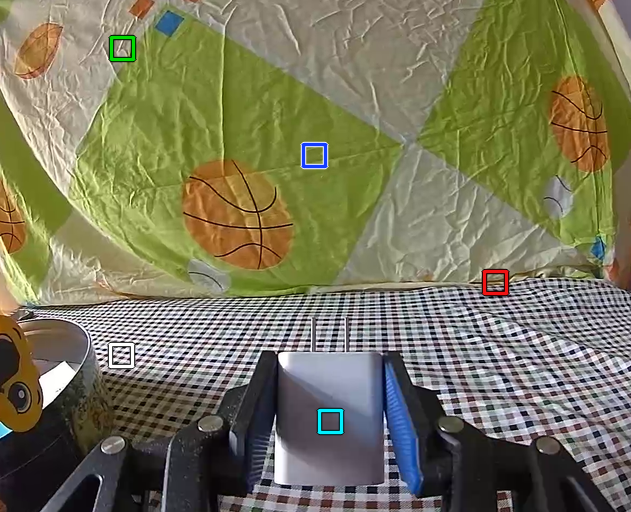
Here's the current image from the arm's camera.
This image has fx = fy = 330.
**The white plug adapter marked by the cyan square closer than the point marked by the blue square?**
yes

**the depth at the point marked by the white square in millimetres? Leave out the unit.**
347

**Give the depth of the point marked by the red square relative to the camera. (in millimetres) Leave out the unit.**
452

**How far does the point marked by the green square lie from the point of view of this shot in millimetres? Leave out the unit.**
377

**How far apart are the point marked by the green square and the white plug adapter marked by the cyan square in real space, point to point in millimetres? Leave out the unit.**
559

